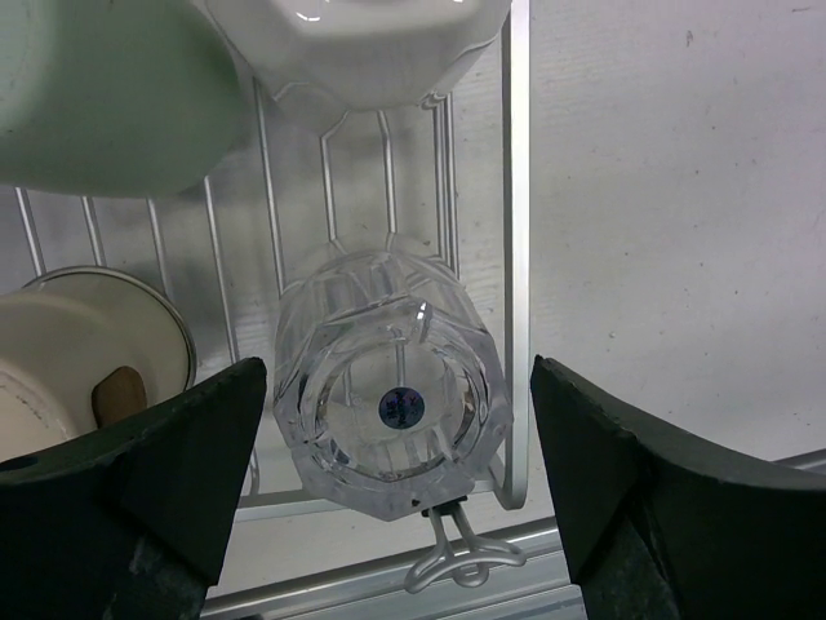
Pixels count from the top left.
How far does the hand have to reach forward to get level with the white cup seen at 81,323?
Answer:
0.024 m.
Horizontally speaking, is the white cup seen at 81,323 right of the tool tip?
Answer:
No.
